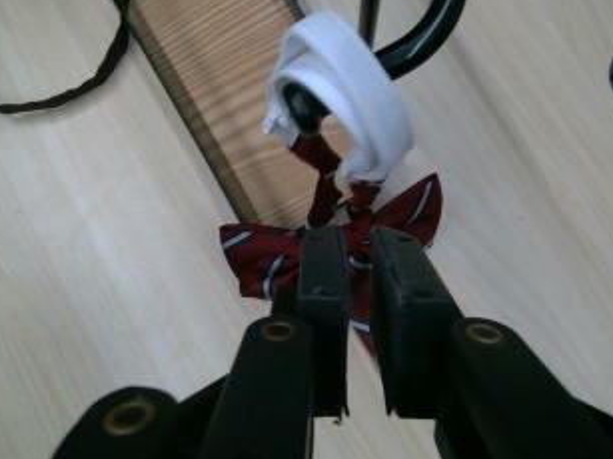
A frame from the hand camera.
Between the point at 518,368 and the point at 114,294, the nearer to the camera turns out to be the point at 518,368.
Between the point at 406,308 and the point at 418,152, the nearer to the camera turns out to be the point at 406,308.
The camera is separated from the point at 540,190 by twenty-nine centimetres.
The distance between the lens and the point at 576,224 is twenty-nine centimetres.
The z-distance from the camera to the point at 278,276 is twenty-six centimetres.
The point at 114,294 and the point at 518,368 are twenty-seven centimetres apart.
